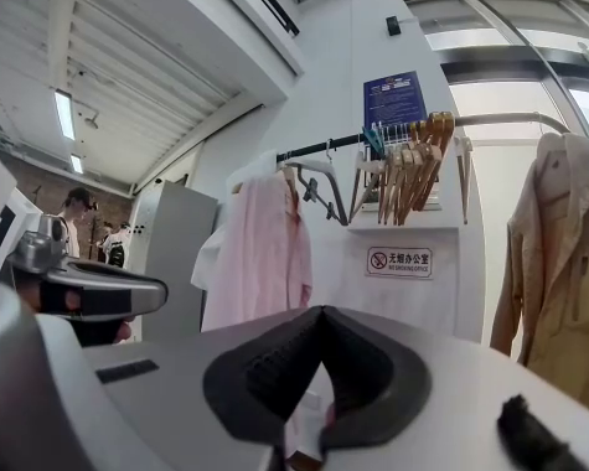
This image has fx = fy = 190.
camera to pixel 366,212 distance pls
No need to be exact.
I'd estimate 28 inches.

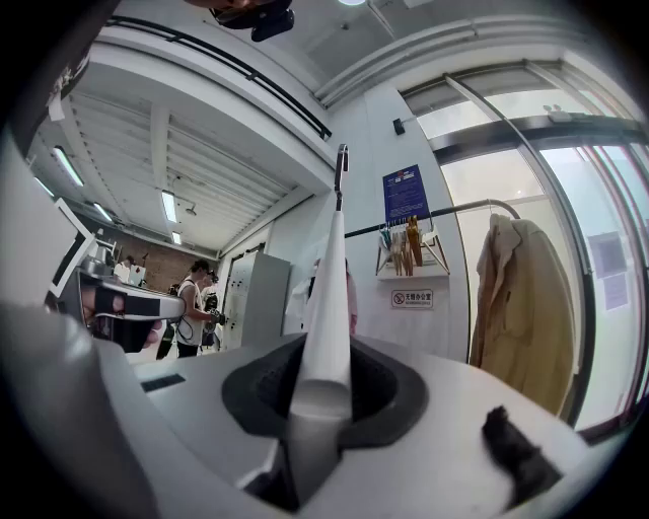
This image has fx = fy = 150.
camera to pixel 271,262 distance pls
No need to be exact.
I'd estimate 61 inches.

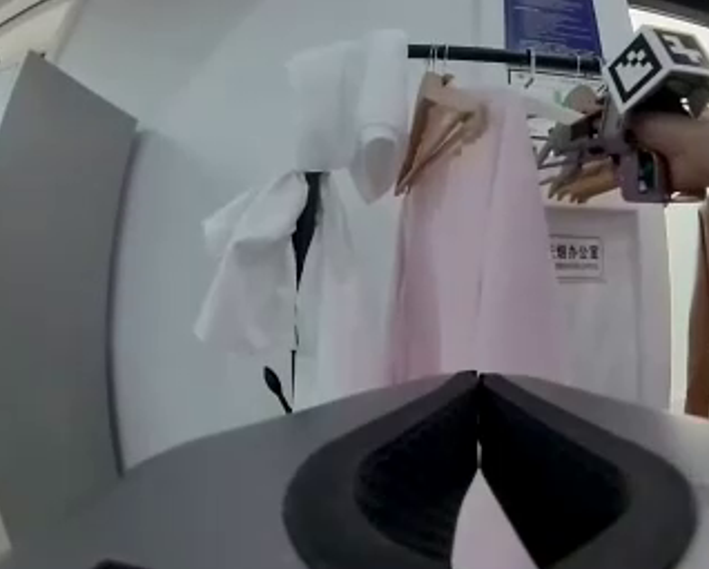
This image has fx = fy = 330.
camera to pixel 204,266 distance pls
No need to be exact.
I'd estimate 38 inches.

